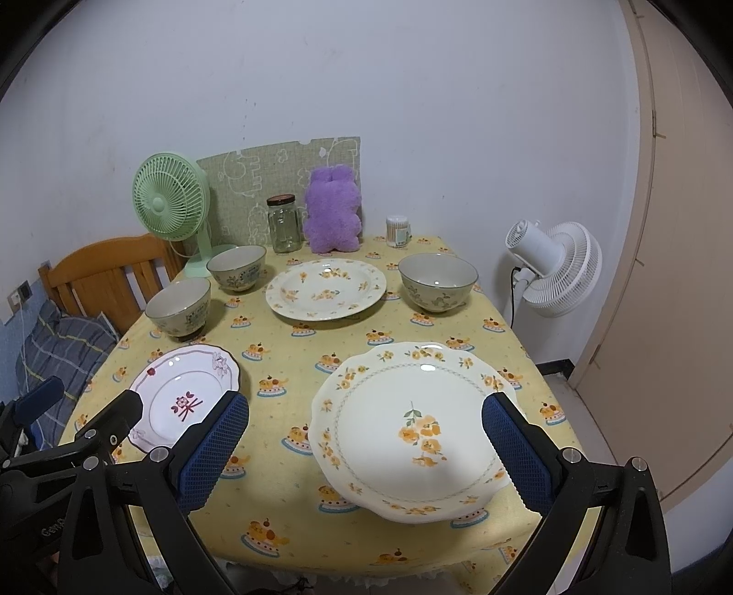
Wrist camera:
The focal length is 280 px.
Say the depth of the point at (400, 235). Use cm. around 67.1 centimetres
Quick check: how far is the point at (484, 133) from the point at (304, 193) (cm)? around 52.2 centimetres
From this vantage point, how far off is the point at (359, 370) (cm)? around 31.7 centimetres
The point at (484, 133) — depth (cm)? around 60.4 centimetres
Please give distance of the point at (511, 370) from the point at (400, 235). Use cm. around 44.4 centimetres
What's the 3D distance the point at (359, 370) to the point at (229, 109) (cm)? around 72.0 centimetres
